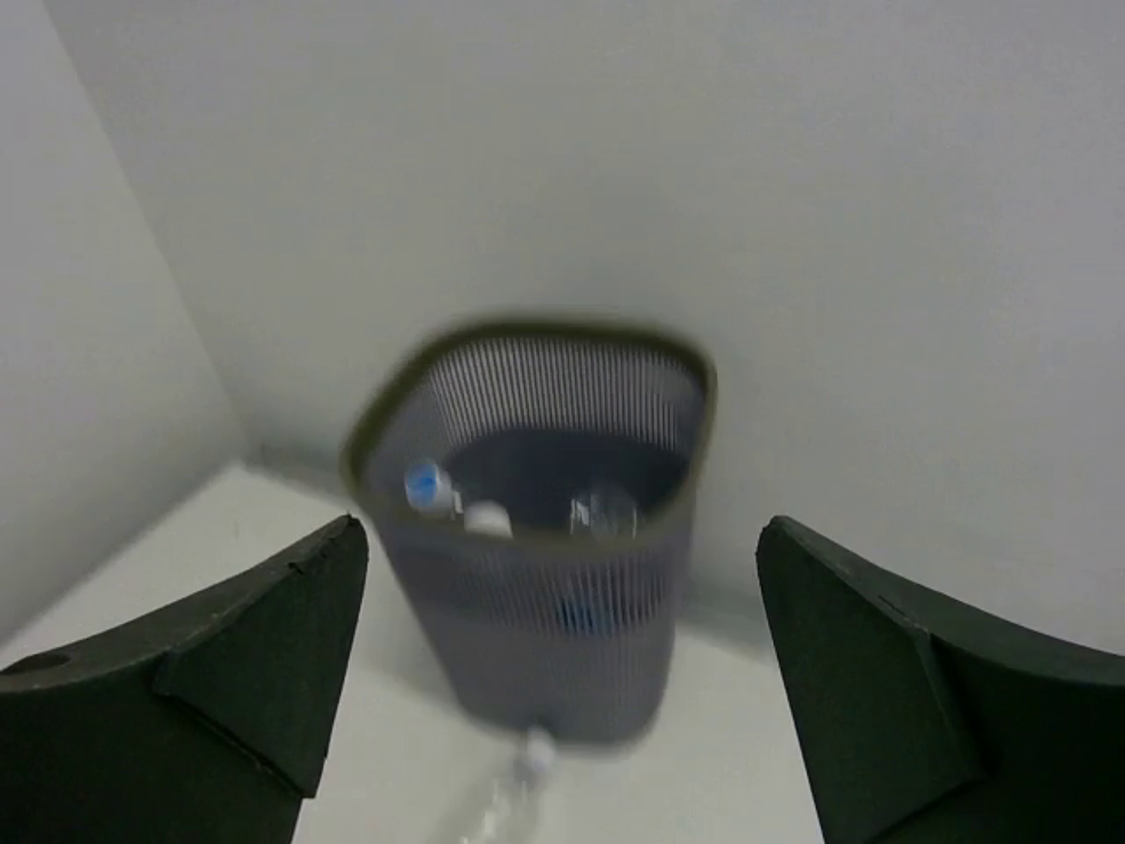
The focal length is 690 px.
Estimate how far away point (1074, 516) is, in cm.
52.0
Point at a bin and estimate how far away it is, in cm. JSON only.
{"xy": [549, 625], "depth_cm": 46.6}
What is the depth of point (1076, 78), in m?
0.378
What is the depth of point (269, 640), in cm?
9.8
